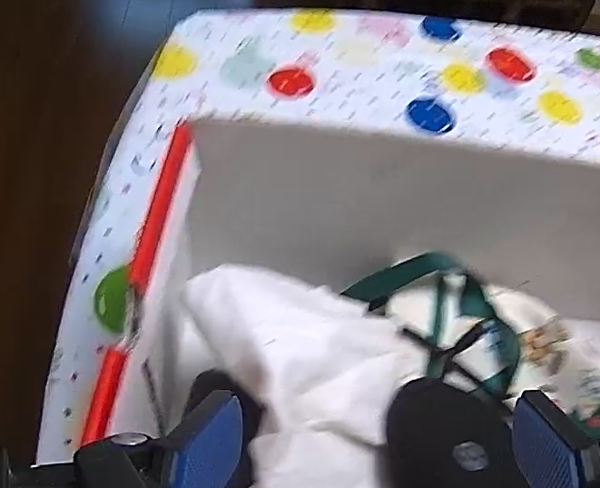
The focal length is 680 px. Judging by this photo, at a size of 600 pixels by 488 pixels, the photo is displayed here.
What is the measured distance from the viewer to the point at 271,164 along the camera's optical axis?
0.316m

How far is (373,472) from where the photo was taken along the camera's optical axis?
25.4 cm

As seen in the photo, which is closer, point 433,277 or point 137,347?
point 137,347

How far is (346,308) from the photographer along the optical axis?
11.33 inches

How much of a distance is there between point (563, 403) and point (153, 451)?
0.803 ft

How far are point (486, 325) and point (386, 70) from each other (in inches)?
11.12

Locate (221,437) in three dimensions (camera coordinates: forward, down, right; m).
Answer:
(0.129, 0.037, -0.016)

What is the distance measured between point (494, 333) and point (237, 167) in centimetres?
14.8

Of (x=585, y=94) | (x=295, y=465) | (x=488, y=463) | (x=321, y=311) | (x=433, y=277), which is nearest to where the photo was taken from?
(x=295, y=465)

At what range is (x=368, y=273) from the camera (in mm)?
361

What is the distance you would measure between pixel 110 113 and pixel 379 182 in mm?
1481

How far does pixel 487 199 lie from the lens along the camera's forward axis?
12.68 inches

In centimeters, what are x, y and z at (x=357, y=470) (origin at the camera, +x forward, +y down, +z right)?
(25.1, 8.7, 2.1)

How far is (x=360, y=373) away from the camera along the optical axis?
26.8 cm

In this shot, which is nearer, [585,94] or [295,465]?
[295,465]

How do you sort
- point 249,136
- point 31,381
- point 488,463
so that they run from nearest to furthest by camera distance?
point 488,463 < point 249,136 < point 31,381

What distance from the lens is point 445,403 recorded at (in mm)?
273

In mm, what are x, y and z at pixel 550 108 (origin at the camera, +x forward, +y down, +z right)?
(528, -113, 205)

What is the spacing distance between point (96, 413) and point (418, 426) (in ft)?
0.421

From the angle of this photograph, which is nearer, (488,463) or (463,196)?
(488,463)

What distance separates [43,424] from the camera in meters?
0.311

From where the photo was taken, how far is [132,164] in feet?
1.441

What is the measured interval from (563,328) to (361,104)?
0.254 m
